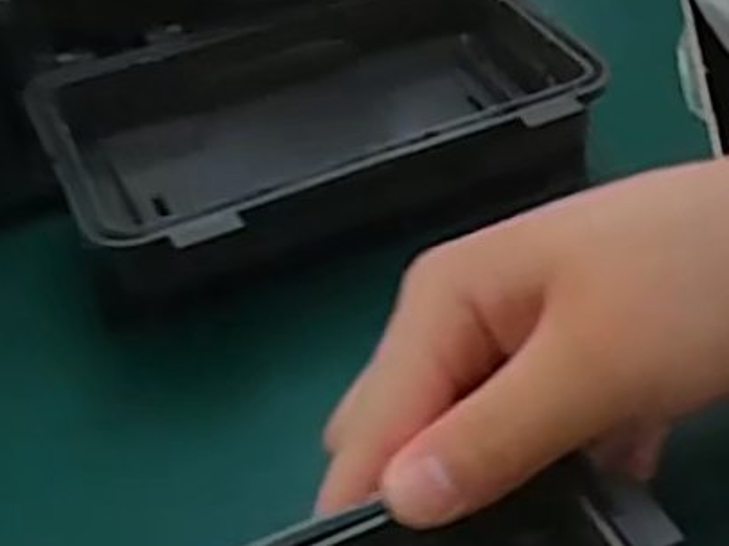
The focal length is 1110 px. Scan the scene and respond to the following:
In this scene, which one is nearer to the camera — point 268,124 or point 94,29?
point 268,124

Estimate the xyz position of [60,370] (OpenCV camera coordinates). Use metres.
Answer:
(-0.090, 0.029, 0.335)

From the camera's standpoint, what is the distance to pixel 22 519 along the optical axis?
318 mm

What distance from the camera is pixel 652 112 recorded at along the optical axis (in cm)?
70.9

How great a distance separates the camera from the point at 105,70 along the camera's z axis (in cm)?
37.1

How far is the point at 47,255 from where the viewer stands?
13.81 inches

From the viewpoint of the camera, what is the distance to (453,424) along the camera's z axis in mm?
232

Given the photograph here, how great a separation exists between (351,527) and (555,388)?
0.169ft

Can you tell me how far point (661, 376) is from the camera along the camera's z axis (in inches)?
8.97

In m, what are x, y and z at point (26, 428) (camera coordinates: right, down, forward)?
(-0.098, 0.045, 0.328)

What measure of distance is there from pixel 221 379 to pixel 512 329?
0.446 feet

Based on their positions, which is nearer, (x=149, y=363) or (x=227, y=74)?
(x=149, y=363)

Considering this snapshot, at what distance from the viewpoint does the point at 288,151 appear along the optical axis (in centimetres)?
39.1

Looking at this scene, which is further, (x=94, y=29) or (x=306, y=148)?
(x=94, y=29)

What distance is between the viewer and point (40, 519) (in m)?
0.319

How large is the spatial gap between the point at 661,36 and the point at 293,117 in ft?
1.132

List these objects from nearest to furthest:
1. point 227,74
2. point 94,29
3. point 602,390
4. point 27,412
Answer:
point 602,390, point 27,412, point 227,74, point 94,29

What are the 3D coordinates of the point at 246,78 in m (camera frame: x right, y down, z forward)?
(-0.041, -0.068, 0.392)

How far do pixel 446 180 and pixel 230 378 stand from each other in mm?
92

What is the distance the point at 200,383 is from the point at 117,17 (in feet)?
0.536

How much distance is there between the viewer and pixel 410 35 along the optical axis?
414 mm

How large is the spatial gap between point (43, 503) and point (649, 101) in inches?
19.66

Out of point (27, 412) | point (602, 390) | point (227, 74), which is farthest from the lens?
point (227, 74)
